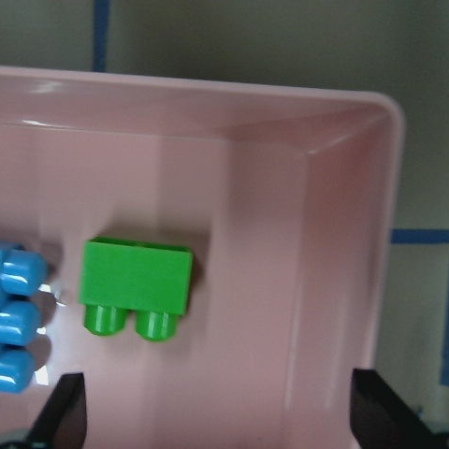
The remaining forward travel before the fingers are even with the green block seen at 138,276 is 9.6 centimeters.
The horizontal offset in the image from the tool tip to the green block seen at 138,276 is 3.9 centimeters left.
